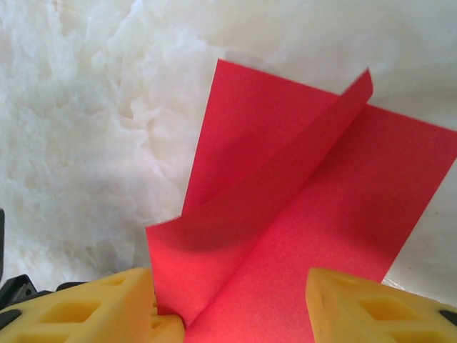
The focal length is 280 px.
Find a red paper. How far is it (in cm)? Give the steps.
Pixel: (300, 186)
Endpoints: (192, 170), (395, 257)
Apparent size = sqrt((395 - 192)**2 + (257 - 170)**2) = 221 px
True size ~ 9.5 cm
Distance = focal length * true size / apparent size = 280 * 9.5 / 221 = 12.0 cm
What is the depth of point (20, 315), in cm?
6.2
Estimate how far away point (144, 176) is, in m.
0.17
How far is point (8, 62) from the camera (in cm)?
23.5
